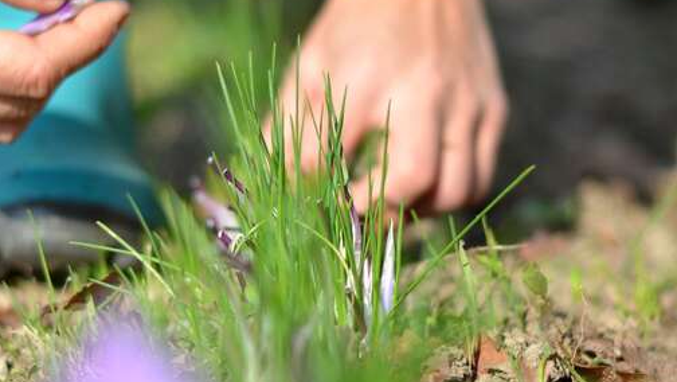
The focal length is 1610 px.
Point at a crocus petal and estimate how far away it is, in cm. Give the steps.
Location: (388, 272)
Endpoints: (386, 312), (391, 223)
Apparent size = √((391 − 386)² + (312 − 223)²) = 89 px
Real size ≈ 3.4 cm
Depth = focal length × real size ÷ apparent size = 1610 × 3.4 ÷ 89 = 61.5 cm
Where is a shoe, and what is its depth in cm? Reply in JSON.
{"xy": [35, 241], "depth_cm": 74.8}
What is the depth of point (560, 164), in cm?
103.9
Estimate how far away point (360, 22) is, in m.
0.779
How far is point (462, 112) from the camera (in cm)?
78.0
